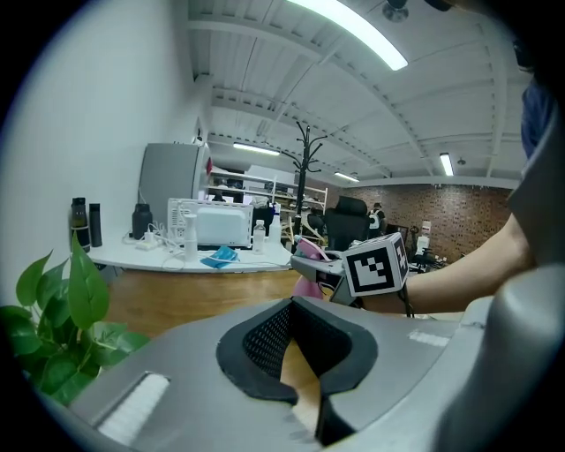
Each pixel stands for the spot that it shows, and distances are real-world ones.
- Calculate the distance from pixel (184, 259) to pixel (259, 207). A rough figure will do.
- ~165 cm.
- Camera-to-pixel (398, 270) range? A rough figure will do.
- ~11 cm.
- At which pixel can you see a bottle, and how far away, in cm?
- (306, 284), 23 cm
